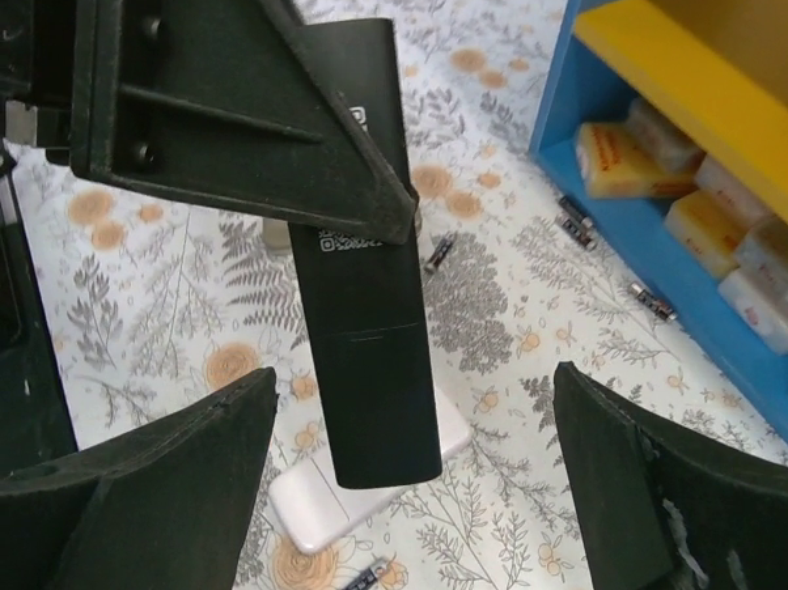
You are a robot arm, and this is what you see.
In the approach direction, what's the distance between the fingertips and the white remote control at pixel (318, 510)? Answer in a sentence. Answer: In the gripper's forward direction, the gap from the tips to the white remote control at pixel (318, 510) measures 2.9 centimetres.
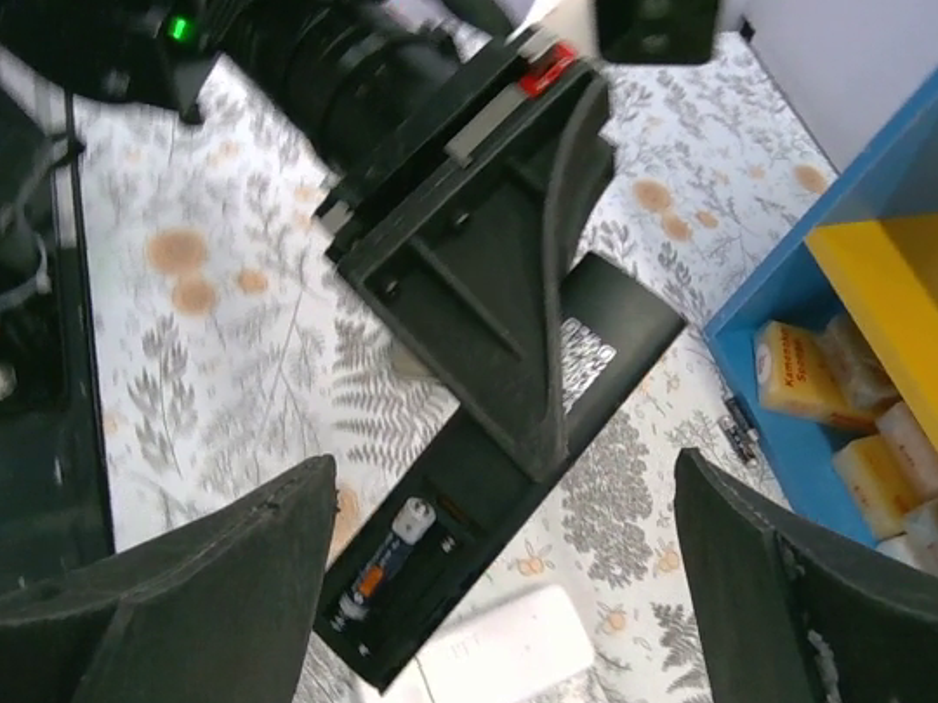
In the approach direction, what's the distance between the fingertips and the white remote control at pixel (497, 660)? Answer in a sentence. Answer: In the gripper's forward direction, the gap from the tips to the white remote control at pixel (497, 660) measures 4.4 centimetres.
